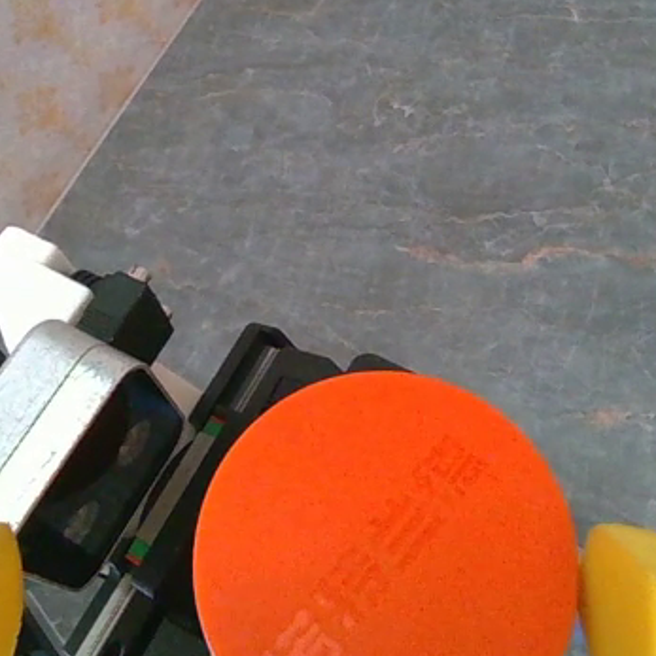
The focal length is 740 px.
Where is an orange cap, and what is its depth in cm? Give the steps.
Pixel: (382, 562)
Edge pixels: (193, 555), (577, 555)
Size in the image = 577 - 193 = 384 px
Physical size ~ 4.7 cm
Depth = focal length * physical size / size in the image = 740 * 4.7 / 384 = 9.1 cm
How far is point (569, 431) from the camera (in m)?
0.436
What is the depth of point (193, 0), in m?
0.817
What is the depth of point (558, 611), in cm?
8.6
